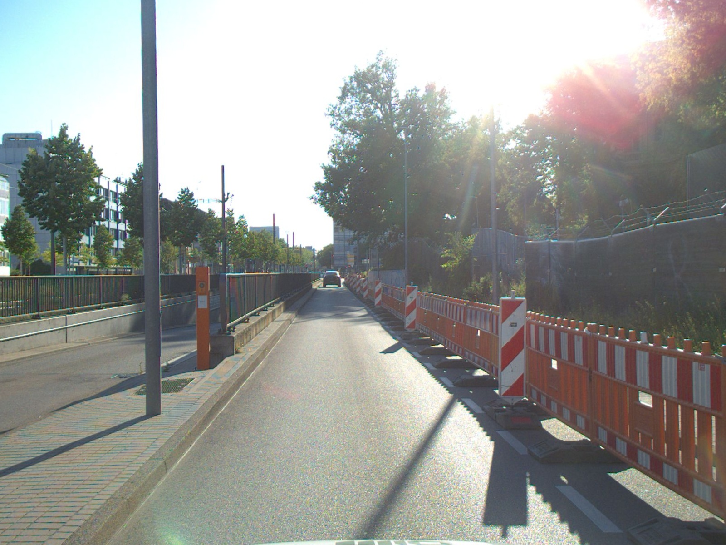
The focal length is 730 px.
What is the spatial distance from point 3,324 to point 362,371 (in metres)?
8.83

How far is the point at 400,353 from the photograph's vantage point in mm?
14709

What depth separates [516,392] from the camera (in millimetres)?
8066

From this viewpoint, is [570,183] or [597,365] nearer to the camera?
[597,365]

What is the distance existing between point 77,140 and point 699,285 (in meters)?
19.5

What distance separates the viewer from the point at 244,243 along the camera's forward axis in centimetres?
6417

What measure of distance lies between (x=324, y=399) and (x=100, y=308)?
15.8 meters

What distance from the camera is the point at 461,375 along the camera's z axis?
35.6 feet

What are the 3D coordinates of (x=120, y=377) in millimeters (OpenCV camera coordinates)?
(-3941, 1624, 11839)

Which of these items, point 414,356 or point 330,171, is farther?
point 330,171

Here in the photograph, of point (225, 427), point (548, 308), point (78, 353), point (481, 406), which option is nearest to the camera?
point (225, 427)

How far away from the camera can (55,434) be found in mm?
6556

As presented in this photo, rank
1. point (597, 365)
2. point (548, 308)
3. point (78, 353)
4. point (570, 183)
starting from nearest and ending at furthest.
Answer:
point (597, 365), point (78, 353), point (548, 308), point (570, 183)

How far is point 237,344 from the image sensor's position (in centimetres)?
1280

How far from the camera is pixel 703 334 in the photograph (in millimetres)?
11016

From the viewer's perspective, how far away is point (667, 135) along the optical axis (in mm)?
33667

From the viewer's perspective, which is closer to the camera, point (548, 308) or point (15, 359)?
point (15, 359)

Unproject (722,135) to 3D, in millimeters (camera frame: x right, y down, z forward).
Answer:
(16593, -6039, 33940)

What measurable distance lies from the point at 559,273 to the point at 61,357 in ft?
44.5

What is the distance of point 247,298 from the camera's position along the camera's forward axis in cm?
1615

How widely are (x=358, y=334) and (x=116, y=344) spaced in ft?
21.2

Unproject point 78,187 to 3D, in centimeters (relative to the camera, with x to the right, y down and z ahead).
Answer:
(-971, -276, 2487)

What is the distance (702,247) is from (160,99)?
9.86 meters
